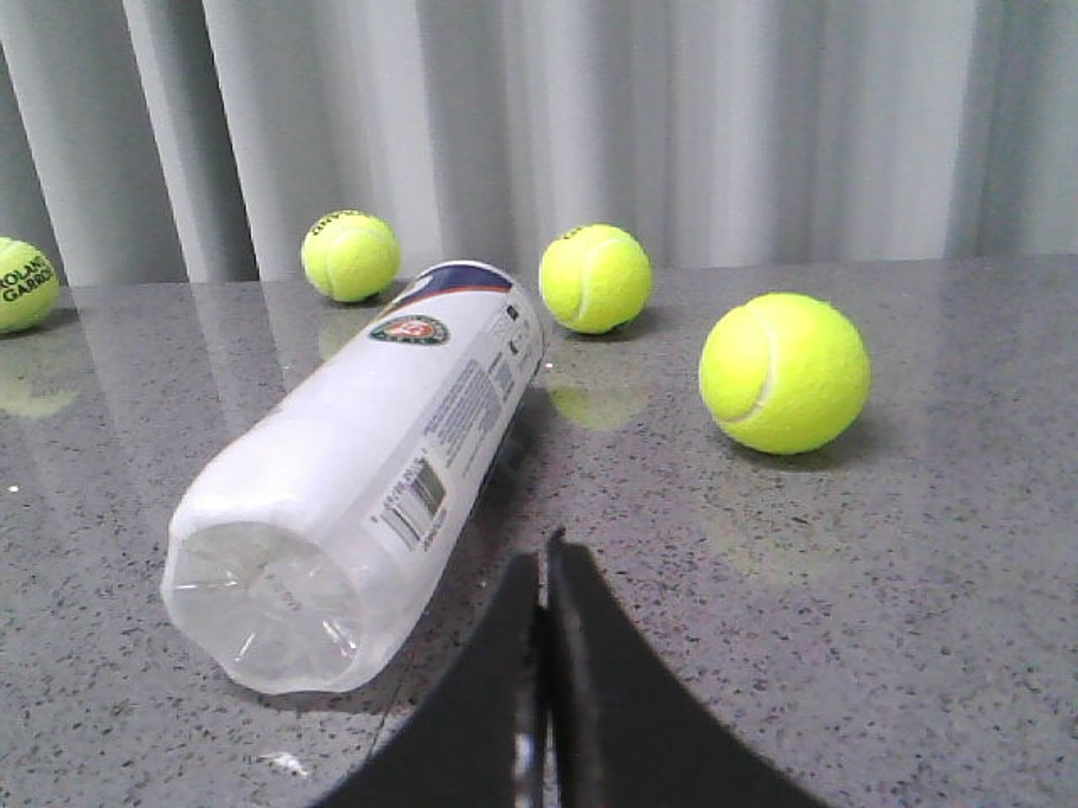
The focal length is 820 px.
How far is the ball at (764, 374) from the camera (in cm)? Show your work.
Physical size ≈ 6.7 cm
Endpoints: (699, 374), (871, 374)
Size in pixels = 871 − 699 = 172 px
Depth = focal length × physical size / size in pixels = 820 × 6.7 / 172 = 31.9 cm
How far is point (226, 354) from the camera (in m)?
0.538
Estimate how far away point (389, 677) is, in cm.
24.4
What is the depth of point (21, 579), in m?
0.301
